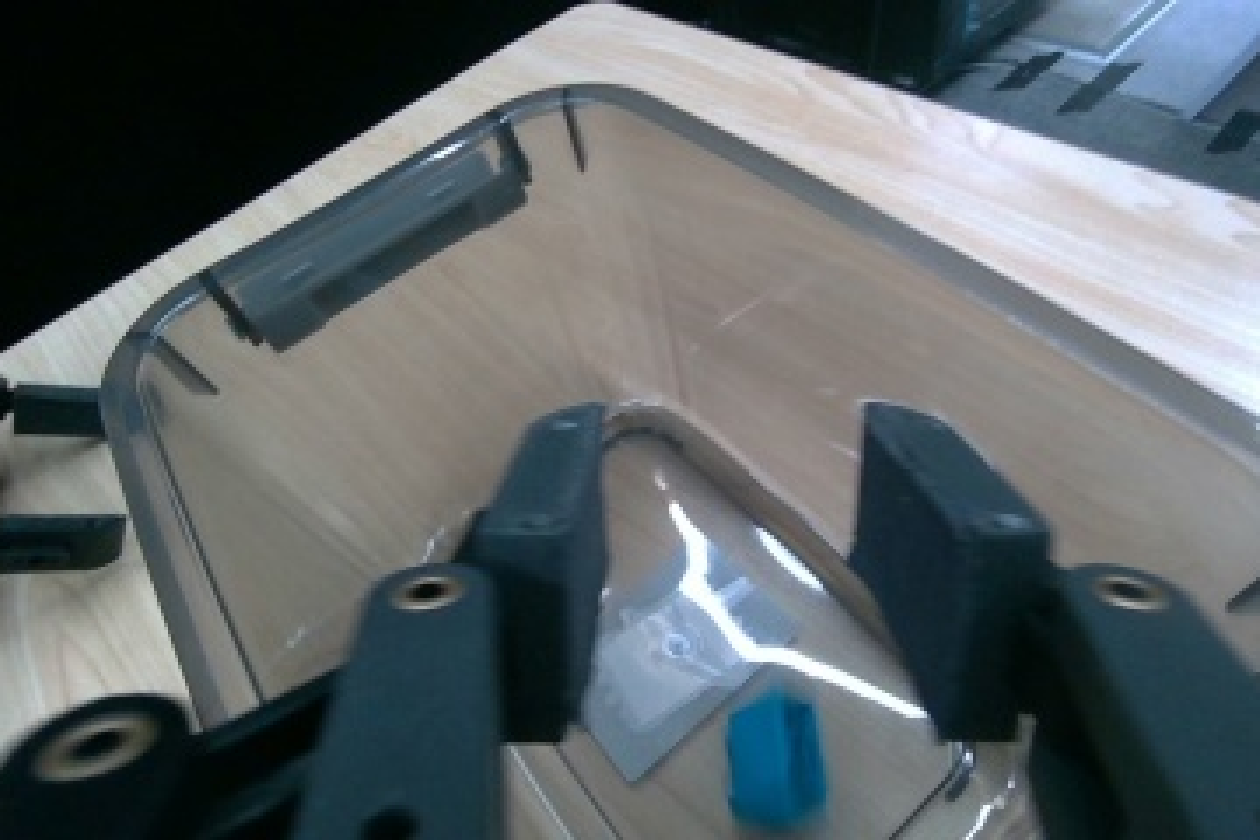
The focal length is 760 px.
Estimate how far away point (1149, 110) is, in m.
1.368
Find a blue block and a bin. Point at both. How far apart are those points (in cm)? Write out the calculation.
Blue block: at (775, 754), depth ≈ 20.8 cm
Bin: at (365, 225), depth ≈ 21.9 cm
Gap in the image plane ≈ 18.8 cm
Depth gap = 21.9 − 20.8 = 1.1 cm
Straight-line distance = √(gap in the image plane² + depth gap²) = √(18.8² + 1.1²) = 18.8 cm
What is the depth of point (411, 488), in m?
0.278
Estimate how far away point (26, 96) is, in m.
0.646
